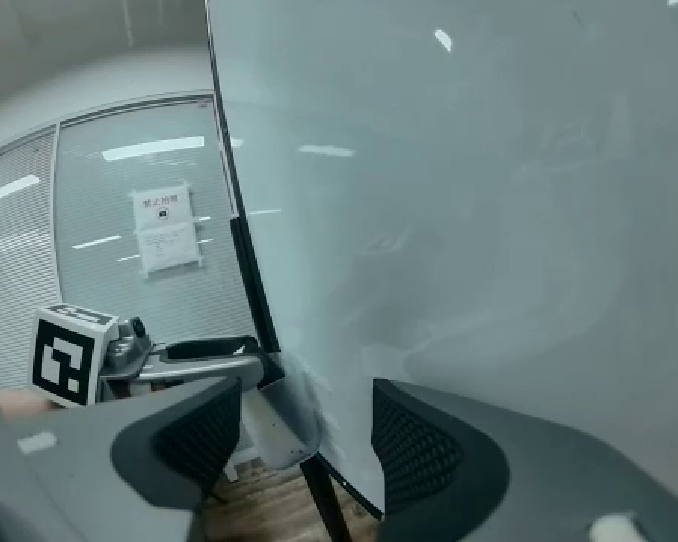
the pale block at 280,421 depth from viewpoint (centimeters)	17
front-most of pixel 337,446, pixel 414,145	pixel 414,145
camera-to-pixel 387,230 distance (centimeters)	10
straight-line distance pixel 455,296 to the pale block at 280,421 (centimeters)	18
